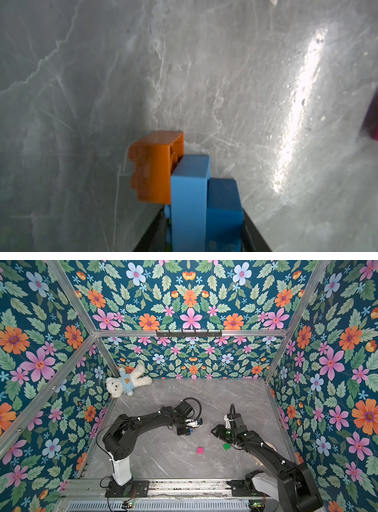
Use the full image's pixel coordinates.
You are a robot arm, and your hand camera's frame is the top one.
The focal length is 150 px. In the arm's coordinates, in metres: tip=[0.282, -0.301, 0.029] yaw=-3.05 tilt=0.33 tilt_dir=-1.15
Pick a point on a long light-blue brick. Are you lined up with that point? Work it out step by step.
Long light-blue brick: pixel (190, 204)
Spot straight below the gripper: (204, 214)
Offset right in the image ~ -0.005 m
Offset up in the image ~ 0.019 m
Image right, in the arm's axes = (cos(yaw), sin(yaw)) = (cos(-3.05), sin(-3.05)) = (-0.996, -0.091)
Image up, in the arm's axes = (-sin(yaw), cos(yaw)) = (0.091, -0.996)
Move = offset right * image right + offset up * image up = -0.005 * (-0.996, -0.091) + 0.019 * (0.091, -0.996) = (0.007, -0.018) m
Goal = tip + move = (0.282, -0.301) + (0.007, -0.018) = (0.289, -0.319) m
Length of the move = sqrt(0.007**2 + (-0.018)**2) = 0.019 m
Lined up (within 0.02 m)? 0.019 < 0.02, so yes
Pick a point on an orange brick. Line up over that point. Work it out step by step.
Orange brick: pixel (153, 166)
Spot straight below the gripper: (204, 214)
Offset right in the image ~ -0.027 m
Offset up in the image ~ 0.034 m
Image right, in the arm's axes = (cos(yaw), sin(yaw)) = (cos(-3.05), sin(-3.05)) = (-0.996, -0.091)
Image up, in the arm's axes = (-sin(yaw), cos(yaw)) = (0.091, -0.996)
Move = offset right * image right + offset up * image up = -0.027 * (-0.996, -0.091) + 0.034 * (0.091, -0.996) = (0.030, -0.031) m
Goal = tip + move = (0.282, -0.301) + (0.030, -0.031) = (0.312, -0.332) m
Length of the move = sqrt(0.030**2 + (-0.031)**2) = 0.043 m
Lined up before moving (within 0.02 m)? 0.043 >= 0.02, so no
